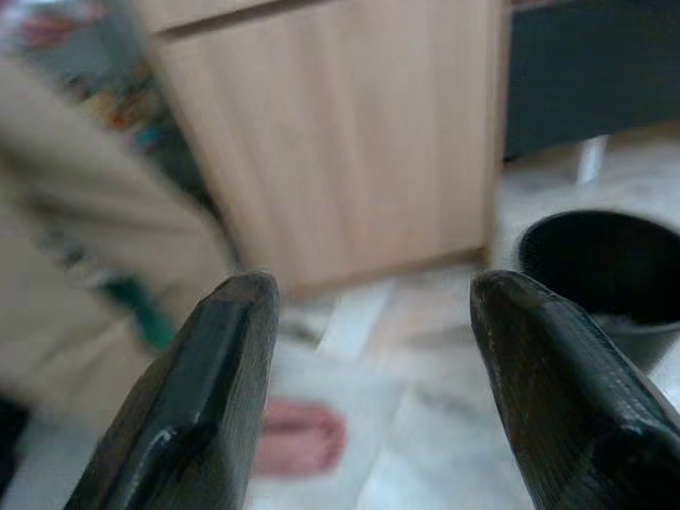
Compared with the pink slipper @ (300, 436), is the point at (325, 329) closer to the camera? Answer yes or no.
no
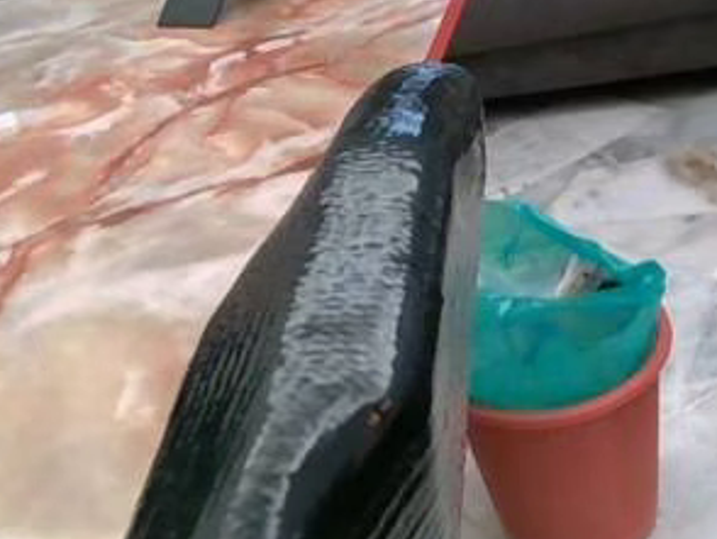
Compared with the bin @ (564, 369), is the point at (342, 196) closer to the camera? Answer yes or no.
yes
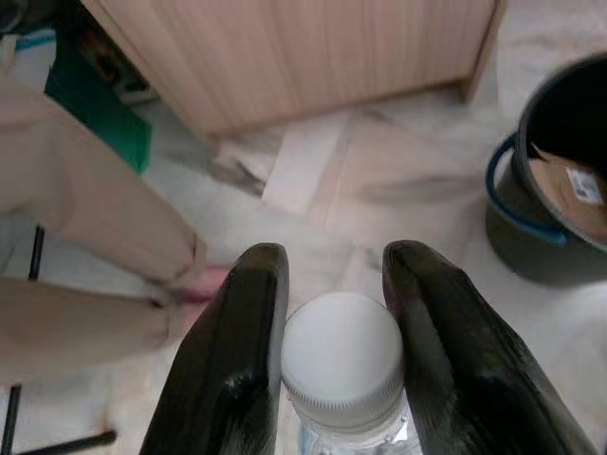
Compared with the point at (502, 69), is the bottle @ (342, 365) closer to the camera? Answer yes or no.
yes
